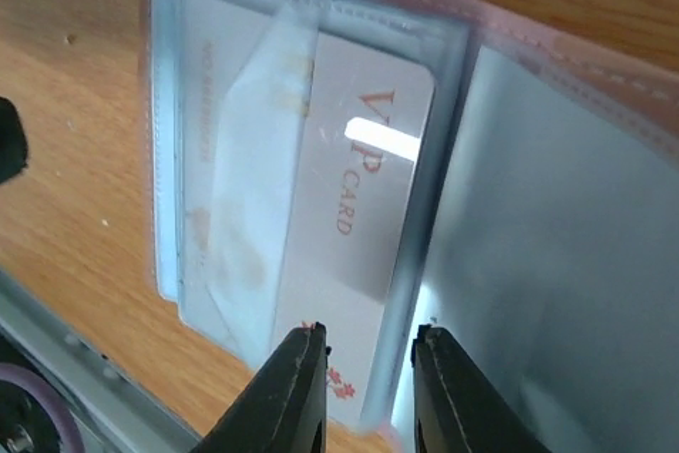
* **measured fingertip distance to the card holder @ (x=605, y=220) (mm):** 45
